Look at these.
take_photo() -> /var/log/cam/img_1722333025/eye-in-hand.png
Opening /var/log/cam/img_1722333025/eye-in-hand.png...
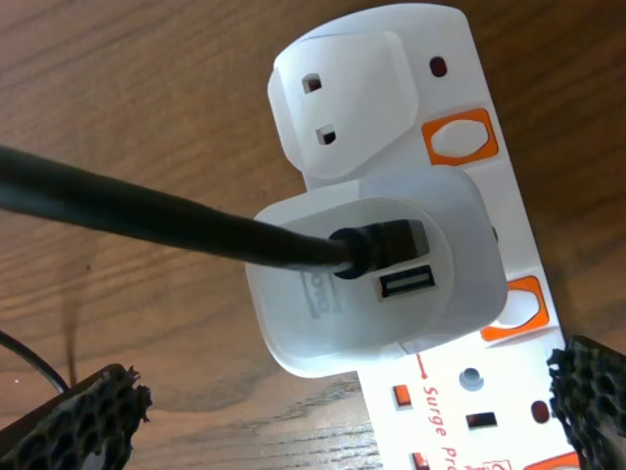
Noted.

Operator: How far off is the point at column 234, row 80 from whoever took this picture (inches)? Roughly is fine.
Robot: about 7 inches
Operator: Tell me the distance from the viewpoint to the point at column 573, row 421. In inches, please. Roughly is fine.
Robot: about 3 inches
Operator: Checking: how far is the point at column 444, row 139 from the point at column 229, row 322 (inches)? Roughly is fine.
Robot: about 5 inches
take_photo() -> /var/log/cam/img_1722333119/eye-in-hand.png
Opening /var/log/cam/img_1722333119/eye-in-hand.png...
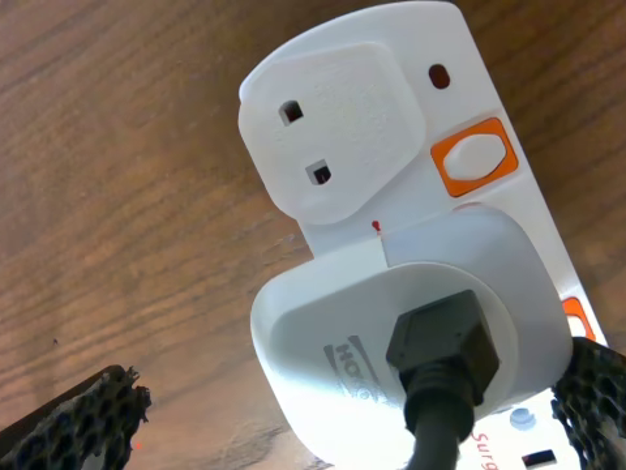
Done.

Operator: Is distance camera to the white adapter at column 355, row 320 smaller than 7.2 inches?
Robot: yes
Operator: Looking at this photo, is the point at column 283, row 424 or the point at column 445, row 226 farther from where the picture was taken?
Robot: the point at column 283, row 424
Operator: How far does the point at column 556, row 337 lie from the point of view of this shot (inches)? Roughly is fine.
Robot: about 3 inches
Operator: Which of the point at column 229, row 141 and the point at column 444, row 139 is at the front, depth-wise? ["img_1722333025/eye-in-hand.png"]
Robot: the point at column 444, row 139
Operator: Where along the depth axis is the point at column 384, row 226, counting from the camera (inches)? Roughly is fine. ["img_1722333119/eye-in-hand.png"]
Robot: about 5 inches
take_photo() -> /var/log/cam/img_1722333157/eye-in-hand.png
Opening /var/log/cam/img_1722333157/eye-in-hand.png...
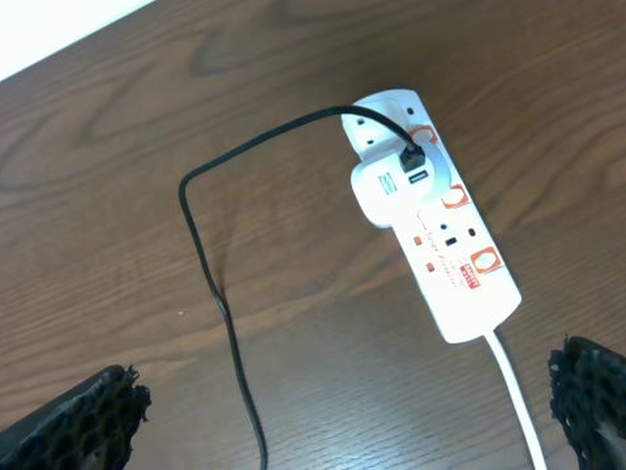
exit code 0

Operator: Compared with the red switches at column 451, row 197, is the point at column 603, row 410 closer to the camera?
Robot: yes
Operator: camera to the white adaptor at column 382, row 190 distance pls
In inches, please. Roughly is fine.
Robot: about 12 inches
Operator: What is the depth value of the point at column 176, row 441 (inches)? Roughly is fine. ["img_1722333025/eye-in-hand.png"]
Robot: about 8 inches
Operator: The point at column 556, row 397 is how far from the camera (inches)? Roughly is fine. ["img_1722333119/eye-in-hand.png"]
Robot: about 3 inches
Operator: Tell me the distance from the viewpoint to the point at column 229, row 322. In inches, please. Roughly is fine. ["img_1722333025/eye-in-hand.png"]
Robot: about 7 inches
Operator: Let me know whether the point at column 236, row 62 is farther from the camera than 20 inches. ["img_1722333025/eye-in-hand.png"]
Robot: no
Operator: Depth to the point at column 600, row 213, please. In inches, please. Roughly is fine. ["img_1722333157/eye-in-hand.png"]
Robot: about 13 inches
